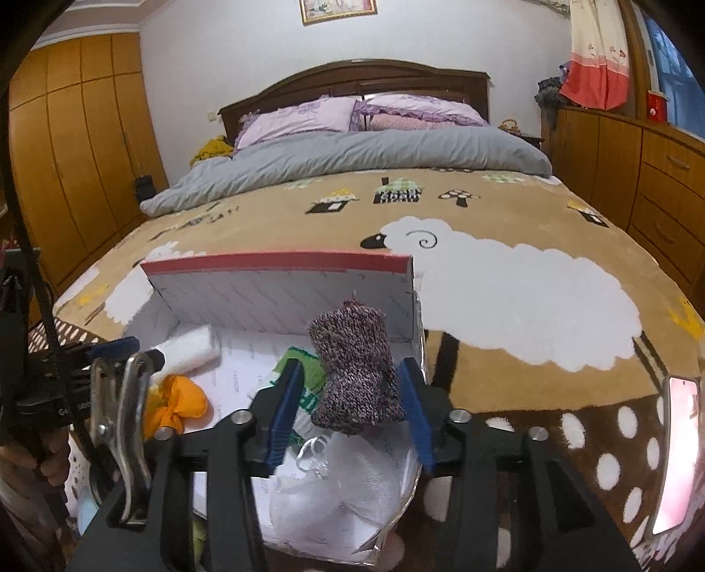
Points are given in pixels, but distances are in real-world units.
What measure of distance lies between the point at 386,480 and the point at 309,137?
138.4 cm

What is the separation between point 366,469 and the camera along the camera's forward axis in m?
0.117

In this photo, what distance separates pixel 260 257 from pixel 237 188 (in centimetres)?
83.7

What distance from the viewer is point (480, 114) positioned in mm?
1507

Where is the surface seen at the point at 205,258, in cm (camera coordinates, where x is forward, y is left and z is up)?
(19.9, 12.2, 3.1)

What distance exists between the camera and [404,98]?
1183 millimetres

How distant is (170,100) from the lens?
161.9 cm

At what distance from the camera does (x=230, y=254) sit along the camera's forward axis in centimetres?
19.0

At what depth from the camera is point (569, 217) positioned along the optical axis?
39.8 centimetres

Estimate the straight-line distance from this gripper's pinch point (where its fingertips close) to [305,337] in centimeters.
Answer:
11.6

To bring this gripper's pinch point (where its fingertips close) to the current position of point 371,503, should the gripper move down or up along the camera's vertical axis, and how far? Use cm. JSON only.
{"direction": "down", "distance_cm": 6.6}

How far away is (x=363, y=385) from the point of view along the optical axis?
0.114 m

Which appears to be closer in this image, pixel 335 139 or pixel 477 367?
pixel 477 367

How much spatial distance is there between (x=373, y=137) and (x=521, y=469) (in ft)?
3.084

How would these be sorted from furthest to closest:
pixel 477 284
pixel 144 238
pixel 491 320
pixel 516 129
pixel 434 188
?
pixel 516 129 > pixel 144 238 > pixel 434 188 > pixel 477 284 > pixel 491 320

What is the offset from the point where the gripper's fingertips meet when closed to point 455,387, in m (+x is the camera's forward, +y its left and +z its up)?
(0.047, -0.072, -0.029)

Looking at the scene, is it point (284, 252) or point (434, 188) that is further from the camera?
point (434, 188)

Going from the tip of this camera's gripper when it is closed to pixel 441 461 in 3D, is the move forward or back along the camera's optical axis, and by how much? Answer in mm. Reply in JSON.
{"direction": "back", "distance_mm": 66}

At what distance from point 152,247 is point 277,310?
24.58 inches

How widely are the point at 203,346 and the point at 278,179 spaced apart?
2.494ft

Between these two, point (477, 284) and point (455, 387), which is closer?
point (455, 387)

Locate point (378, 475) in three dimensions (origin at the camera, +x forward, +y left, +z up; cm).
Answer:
(11.4, -1.3, -8.9)

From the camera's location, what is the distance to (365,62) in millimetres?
1398

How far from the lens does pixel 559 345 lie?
0.188 meters

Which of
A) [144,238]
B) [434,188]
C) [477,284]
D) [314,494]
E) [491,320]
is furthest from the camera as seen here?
[144,238]

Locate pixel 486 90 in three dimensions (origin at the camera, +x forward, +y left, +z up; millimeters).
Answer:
(1370, -967, 1495)

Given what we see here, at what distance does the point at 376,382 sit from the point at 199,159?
228.6 cm
